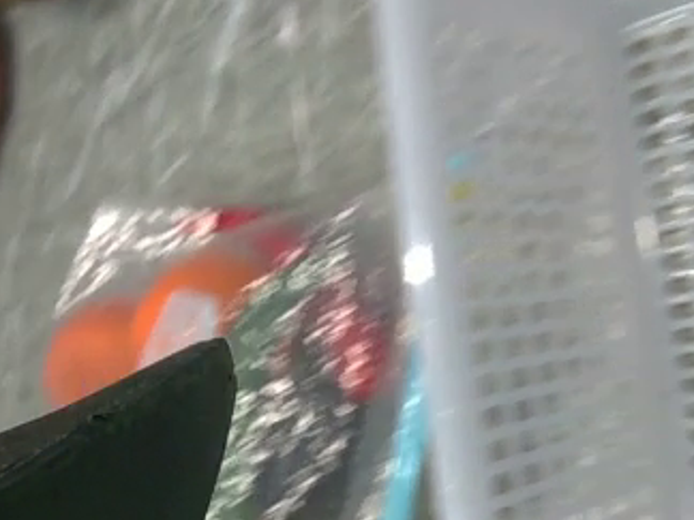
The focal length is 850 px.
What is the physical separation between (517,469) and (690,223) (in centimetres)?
11.5

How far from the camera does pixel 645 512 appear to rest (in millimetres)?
306

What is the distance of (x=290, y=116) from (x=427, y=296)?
0.672 ft

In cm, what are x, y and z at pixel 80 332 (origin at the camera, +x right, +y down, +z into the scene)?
(-13.1, 3.7, 45.0)

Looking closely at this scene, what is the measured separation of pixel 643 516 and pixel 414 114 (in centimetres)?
17.4

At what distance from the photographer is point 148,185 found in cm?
51.2

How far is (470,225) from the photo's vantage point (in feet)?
0.905

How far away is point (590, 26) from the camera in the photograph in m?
0.316

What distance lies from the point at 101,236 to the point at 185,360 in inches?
16.37

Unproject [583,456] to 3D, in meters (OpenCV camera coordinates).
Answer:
(0.085, 0.072, 0.295)

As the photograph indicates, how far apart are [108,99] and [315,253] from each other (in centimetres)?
19.4

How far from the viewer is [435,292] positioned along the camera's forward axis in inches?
10.34

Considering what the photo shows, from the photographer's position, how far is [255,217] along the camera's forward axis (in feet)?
1.460

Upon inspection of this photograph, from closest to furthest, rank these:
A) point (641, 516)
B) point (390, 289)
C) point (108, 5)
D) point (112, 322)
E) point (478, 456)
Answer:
point (478, 456) → point (641, 516) → point (390, 289) → point (112, 322) → point (108, 5)

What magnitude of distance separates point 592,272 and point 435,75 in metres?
0.100

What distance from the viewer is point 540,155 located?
0.300 metres

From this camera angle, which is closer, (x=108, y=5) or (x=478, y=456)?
(x=478, y=456)

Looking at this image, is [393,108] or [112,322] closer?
[393,108]

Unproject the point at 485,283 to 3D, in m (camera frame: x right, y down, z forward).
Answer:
(0.046, 0.008, 0.276)

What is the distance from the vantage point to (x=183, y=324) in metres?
0.369

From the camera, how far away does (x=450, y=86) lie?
27.7 cm

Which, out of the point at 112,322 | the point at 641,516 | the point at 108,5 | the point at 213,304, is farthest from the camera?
the point at 108,5
